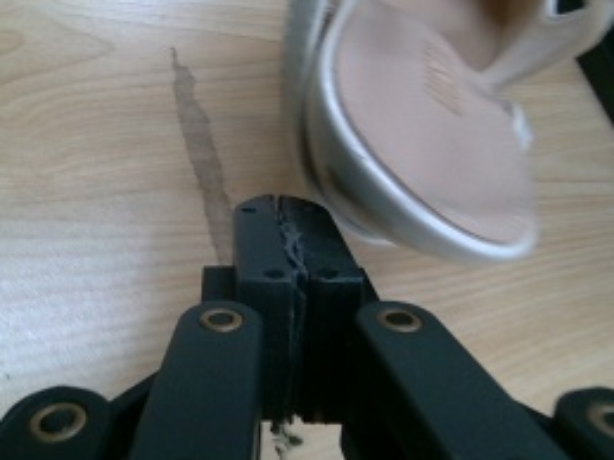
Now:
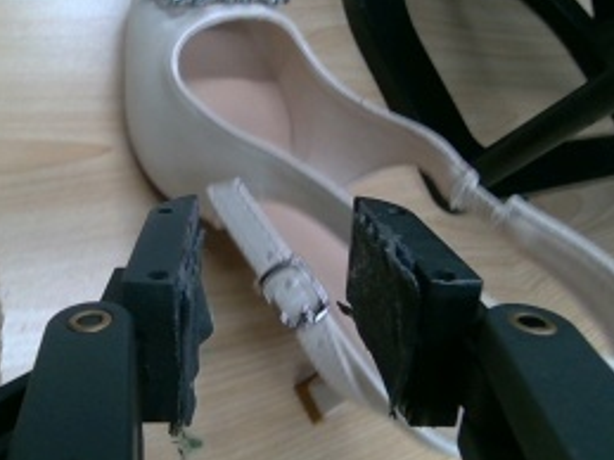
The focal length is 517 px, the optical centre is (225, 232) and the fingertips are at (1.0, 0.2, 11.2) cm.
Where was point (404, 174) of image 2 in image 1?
[582, 100]
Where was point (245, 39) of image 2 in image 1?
out of view
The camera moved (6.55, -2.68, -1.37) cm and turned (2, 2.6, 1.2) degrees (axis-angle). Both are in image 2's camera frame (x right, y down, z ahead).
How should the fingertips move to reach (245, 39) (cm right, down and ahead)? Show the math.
In image 1: out of view, so can't triangulate
Estimated depth ≈ 21.6 cm
Right of the camera = (x − centre x) × depth / focal length = (245 − 225) × 21.6 / 517 = 0.8 cm
Down from the camera = (y − centre y) × depth / focal length = (39 − 232) × 21.6 / 517 = -8.1 cm
Offset = (right, down, depth) − fingertips = (0.8, -8.1, 21.6) − (1.0, 0.2, 11.2) = (-0.2, -8.3, 10.4) cm
Would the fingertips close on that exact spot? no
